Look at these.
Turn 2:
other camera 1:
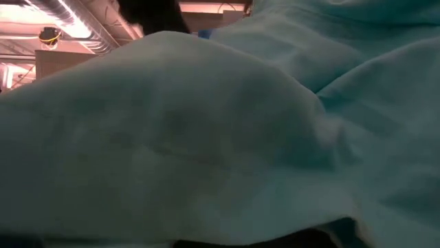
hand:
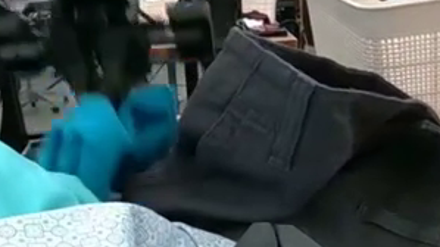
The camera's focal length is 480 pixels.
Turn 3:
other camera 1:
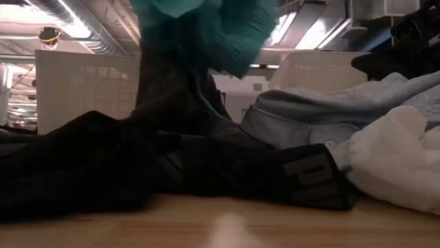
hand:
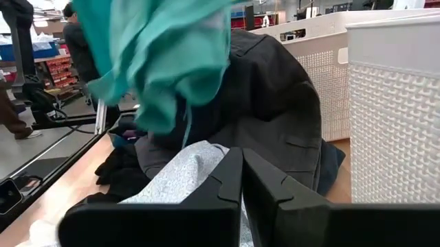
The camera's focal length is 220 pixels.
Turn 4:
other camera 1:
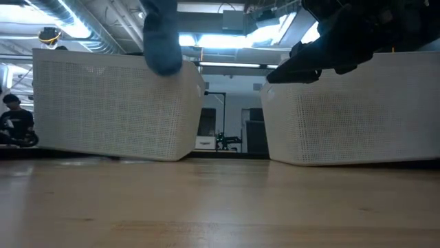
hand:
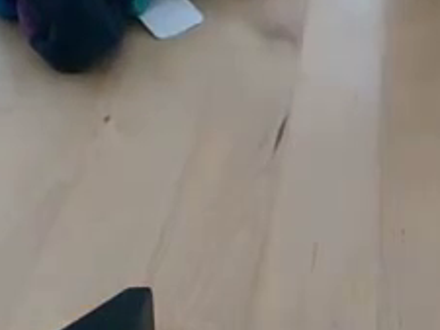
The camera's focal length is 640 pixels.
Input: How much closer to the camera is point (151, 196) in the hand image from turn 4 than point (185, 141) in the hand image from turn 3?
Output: 3.5 inches
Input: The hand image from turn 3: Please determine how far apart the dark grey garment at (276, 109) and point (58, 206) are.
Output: 16.7 inches
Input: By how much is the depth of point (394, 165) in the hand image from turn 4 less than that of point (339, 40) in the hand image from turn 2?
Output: 6.1 inches
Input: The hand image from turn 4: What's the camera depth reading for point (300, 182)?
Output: 12.0 inches
